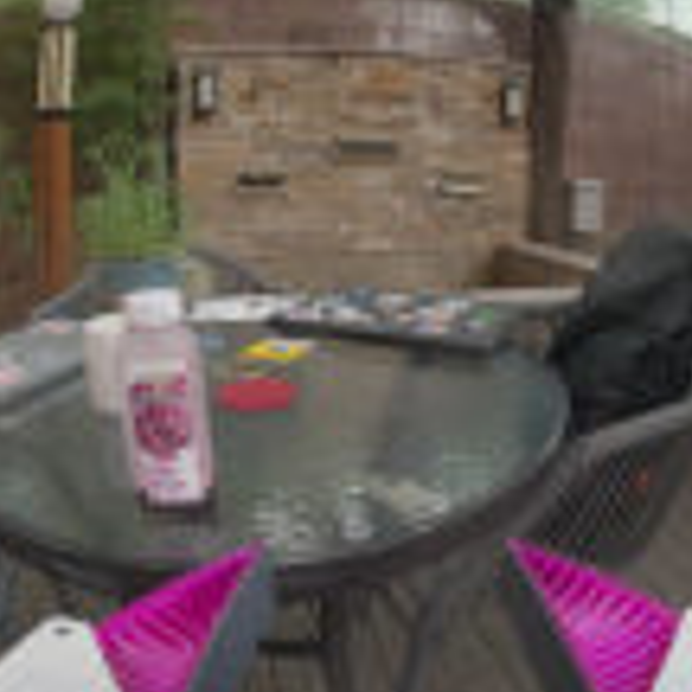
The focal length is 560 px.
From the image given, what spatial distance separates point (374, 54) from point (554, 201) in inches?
67.68

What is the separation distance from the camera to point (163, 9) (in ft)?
9.35

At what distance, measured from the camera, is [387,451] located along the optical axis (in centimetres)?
49.0

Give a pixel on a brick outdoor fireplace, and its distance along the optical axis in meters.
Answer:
(349, 118), 3.582 meters

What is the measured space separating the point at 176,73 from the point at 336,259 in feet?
5.56

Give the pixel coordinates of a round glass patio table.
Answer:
(349, 438)

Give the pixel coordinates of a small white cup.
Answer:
(112, 355)

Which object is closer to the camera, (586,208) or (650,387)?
(650,387)

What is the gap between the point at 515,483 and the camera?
0.42 m

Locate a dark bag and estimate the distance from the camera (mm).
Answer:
[650,310], 768 mm

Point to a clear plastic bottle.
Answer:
[163,400]

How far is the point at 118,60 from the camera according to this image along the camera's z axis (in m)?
2.88

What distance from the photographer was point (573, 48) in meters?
3.61

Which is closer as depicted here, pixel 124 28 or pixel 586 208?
pixel 124 28

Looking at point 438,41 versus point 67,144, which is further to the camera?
point 438,41

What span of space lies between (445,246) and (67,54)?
2.84m

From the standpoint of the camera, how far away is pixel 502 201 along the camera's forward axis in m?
3.96

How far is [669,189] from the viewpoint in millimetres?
4189

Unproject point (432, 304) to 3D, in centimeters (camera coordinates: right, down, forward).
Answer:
(13.8, -6.7, 89.2)

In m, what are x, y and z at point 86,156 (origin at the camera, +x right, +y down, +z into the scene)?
(-1.578, -1.110, 2.965)

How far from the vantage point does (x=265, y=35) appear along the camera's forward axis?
3370mm

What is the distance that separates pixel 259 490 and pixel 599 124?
4.44 metres
